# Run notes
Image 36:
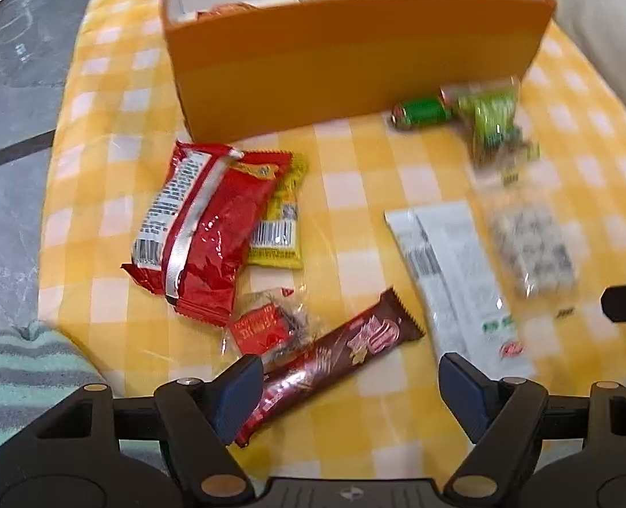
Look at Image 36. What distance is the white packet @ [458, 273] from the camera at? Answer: approximately 26.3 centimeters
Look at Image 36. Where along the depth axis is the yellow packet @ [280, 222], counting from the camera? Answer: approximately 27.5 centimeters
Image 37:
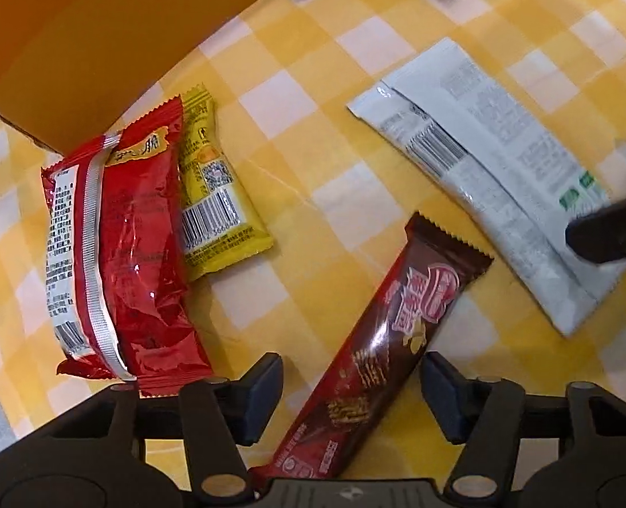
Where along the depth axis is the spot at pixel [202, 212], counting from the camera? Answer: approximately 17.4 centimeters
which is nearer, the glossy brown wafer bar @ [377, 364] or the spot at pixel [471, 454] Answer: the spot at pixel [471, 454]
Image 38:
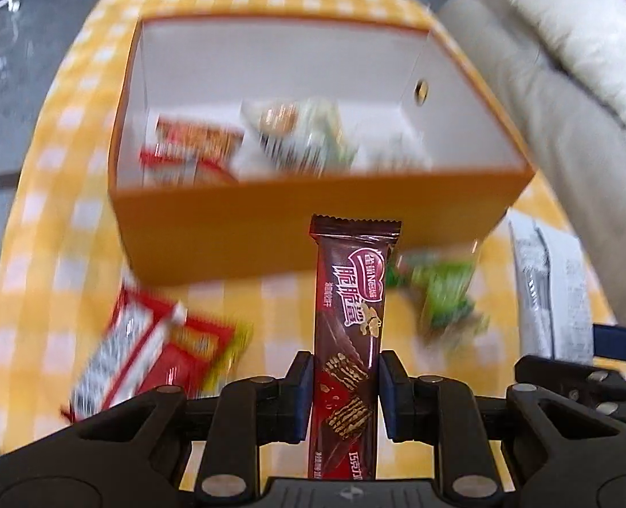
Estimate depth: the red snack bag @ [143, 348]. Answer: approximately 24.8 centimeters
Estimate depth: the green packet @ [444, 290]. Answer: approximately 30.6 centimeters
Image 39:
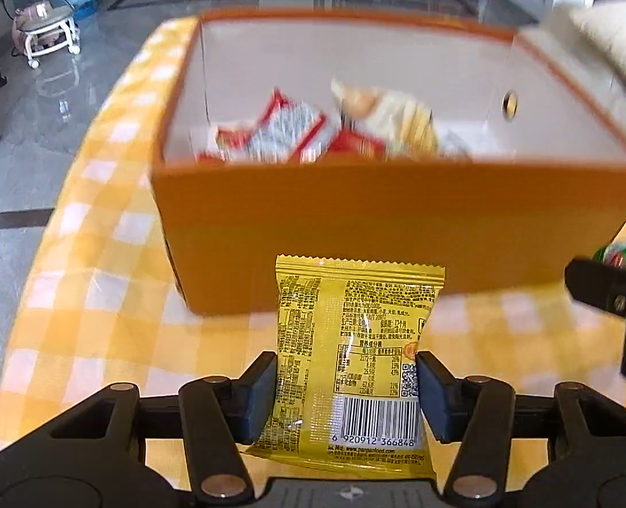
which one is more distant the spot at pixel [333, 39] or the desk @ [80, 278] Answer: the spot at pixel [333, 39]
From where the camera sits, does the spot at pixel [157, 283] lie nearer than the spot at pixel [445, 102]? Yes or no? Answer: yes
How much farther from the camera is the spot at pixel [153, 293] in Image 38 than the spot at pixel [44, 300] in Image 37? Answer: 11.1 centimeters
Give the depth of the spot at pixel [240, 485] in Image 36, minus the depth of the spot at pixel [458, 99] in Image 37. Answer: -10.7 centimeters
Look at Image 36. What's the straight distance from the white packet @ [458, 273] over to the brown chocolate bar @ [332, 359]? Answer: approximately 9.9 centimeters
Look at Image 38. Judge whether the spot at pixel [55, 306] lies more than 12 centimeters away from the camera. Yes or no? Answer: yes
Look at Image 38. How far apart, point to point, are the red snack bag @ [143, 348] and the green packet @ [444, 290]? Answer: approximately 21.4 centimeters
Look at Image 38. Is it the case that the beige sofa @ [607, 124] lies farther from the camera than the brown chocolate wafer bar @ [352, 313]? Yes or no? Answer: yes
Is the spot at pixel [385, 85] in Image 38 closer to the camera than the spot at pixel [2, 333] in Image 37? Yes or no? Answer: no
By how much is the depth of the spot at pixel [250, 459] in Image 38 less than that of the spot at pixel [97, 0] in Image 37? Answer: 7.5 centimeters
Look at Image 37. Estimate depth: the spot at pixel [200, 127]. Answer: approximately 18.0 centimeters
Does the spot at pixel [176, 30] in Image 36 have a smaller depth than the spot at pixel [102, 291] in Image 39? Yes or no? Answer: yes
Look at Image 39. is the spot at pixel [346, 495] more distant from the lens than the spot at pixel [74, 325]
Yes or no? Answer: no
